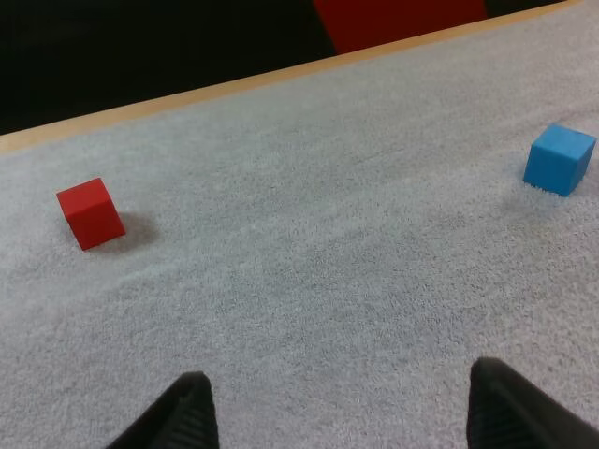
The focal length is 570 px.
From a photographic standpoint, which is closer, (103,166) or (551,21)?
(103,166)

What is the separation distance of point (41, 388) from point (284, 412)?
0.519ft

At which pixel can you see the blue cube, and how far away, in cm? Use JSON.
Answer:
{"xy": [561, 159], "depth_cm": 45.6}

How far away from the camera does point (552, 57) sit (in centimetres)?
65.2

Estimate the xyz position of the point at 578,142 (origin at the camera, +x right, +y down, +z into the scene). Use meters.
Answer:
(0.214, -0.074, 0.462)

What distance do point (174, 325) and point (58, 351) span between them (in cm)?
7.8

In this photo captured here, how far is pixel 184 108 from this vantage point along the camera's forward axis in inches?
24.79

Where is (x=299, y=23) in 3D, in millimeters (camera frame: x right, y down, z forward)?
(-18, -319, 865)

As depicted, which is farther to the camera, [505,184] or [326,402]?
[505,184]

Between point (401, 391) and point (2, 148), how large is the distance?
0.48m

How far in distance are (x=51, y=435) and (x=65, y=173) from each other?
0.29 m

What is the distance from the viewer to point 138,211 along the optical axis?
1.630 ft

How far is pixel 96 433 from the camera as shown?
33.9 cm

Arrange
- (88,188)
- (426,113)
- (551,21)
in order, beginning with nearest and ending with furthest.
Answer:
(88,188)
(426,113)
(551,21)

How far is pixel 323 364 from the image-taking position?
36.3cm

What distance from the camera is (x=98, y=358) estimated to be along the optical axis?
0.38 m

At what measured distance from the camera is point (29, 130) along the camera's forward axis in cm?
61.7

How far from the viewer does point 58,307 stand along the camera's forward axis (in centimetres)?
41.9
